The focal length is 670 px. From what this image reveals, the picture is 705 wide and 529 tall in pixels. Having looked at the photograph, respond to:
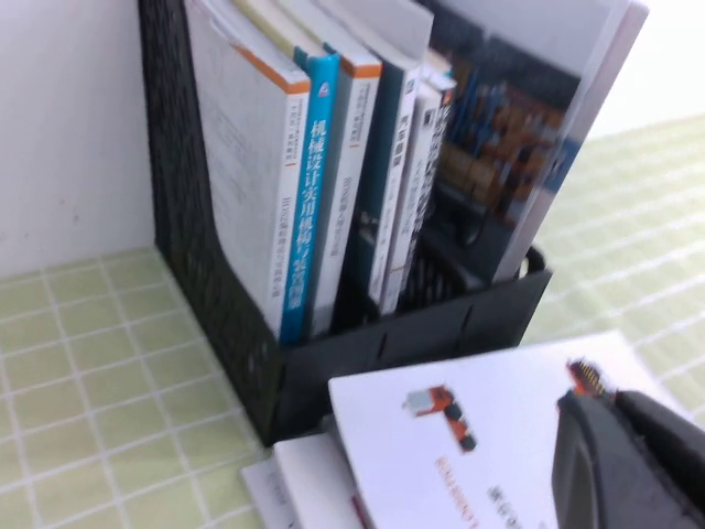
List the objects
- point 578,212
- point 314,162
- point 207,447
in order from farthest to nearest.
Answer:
point 578,212 → point 207,447 → point 314,162

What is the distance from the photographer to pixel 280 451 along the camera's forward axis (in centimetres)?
47.3

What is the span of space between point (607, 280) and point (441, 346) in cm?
27.7

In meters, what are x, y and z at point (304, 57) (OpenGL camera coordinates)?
(-0.026, 0.113, -0.356)

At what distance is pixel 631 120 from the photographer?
999 mm

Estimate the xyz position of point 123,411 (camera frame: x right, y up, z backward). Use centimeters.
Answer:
(-17.2, -10.5, -50.5)

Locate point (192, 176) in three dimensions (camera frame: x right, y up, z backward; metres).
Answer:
(-0.124, 0.072, -0.516)

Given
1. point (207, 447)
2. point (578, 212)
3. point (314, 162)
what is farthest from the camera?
point (578, 212)

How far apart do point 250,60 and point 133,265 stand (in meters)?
0.325

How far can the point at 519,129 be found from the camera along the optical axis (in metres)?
0.509

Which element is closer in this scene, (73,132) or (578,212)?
(73,132)

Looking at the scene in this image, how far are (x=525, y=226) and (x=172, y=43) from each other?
30.0cm

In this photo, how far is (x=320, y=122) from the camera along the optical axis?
374 mm

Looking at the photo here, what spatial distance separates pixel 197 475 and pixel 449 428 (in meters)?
0.184

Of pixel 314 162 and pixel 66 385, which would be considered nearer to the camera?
pixel 314 162

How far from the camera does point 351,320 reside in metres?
0.509

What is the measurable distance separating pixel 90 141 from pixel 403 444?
35.7 cm

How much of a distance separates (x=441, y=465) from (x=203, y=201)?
261 millimetres

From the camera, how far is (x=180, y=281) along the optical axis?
618 millimetres

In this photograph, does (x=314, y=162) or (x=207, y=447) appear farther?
(x=207, y=447)

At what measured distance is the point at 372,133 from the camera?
411 mm

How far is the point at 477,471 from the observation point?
1.560 ft

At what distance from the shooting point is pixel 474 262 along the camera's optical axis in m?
0.581
